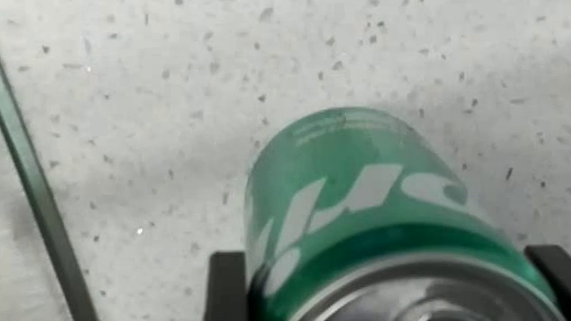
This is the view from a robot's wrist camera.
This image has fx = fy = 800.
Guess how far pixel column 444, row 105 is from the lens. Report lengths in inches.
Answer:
~9.3 in
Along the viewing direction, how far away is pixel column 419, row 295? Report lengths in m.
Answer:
~0.137 m
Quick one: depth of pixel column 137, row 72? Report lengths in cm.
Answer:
~22.8 cm
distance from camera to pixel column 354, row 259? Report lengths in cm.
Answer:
~13.7 cm
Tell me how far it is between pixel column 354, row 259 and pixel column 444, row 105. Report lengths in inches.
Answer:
~4.3 in
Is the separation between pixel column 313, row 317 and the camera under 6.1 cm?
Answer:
No
